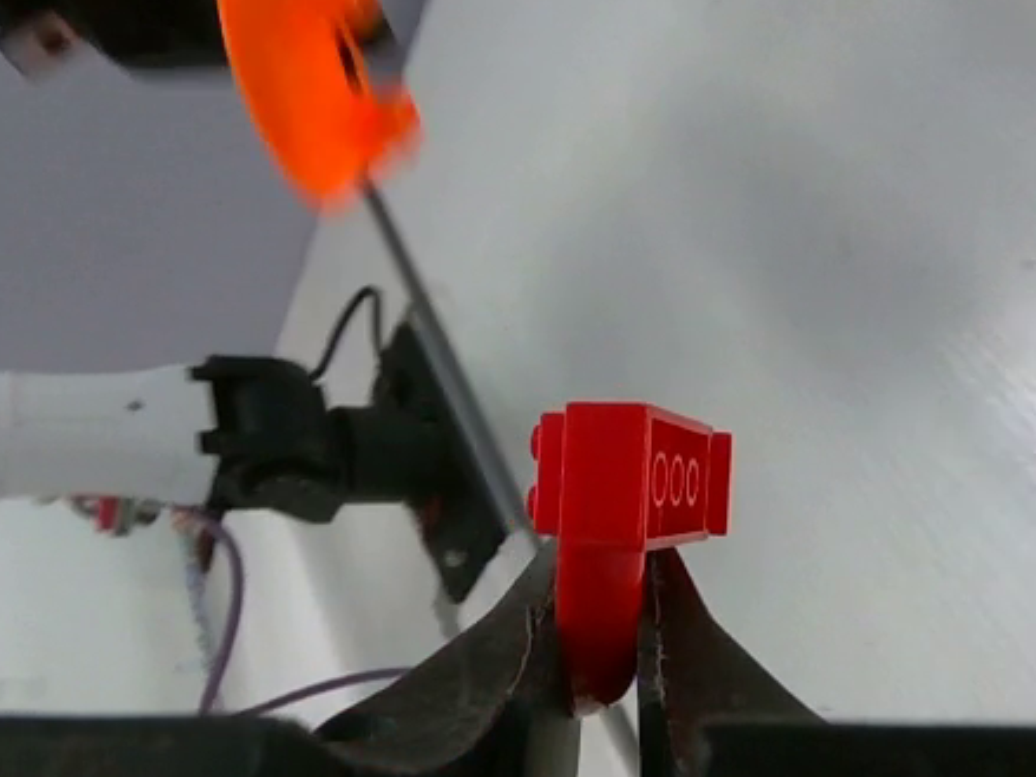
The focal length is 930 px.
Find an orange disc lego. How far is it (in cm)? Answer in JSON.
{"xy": [293, 12], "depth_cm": 17.1}
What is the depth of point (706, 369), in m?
0.415
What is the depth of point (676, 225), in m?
0.434
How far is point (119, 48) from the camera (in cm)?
21.3
